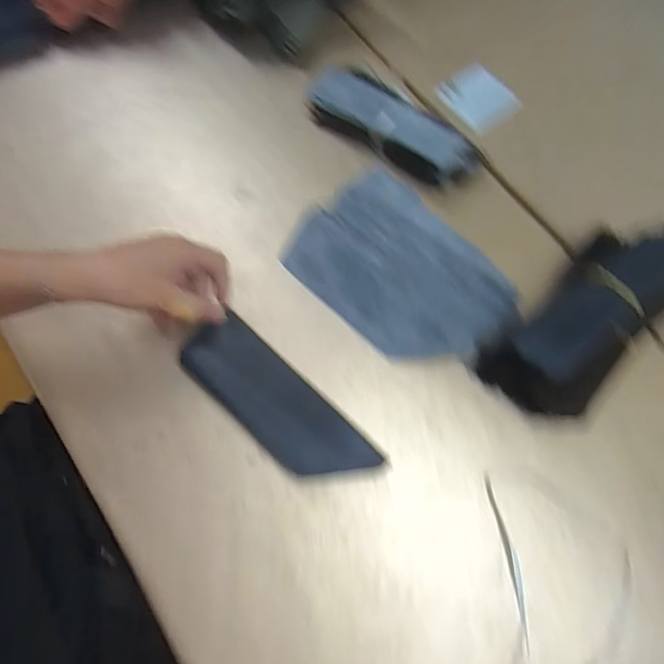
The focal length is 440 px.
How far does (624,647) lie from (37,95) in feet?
2.638

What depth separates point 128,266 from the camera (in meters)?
0.350

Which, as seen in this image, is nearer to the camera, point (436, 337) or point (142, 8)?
point (436, 337)

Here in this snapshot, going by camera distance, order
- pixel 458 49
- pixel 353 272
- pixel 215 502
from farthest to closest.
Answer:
pixel 458 49, pixel 353 272, pixel 215 502

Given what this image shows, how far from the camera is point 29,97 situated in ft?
1.681

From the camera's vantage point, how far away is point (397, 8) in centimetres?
58.5

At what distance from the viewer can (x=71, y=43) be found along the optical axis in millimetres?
531

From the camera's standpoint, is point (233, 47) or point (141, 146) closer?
point (141, 146)

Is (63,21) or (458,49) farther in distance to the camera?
(458,49)

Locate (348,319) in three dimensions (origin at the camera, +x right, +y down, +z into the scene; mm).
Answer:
(16, -12, 442)

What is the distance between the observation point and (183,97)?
531mm

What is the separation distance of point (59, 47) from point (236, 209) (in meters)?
0.311

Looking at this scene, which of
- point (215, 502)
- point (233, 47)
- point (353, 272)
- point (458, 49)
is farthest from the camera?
point (458, 49)

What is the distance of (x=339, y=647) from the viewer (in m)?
0.345

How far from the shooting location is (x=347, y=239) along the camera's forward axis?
42.9 cm

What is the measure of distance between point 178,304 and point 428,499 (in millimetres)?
275

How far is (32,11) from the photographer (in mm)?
517

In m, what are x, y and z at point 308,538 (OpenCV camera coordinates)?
(-0.020, 0.175, 0.374)

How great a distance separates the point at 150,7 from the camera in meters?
0.542

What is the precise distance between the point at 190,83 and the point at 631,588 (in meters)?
0.695

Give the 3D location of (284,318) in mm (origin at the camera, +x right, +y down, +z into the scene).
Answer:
(-48, -14, 445)

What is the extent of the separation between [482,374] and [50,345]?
40.8cm

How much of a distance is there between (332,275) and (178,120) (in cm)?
27.3
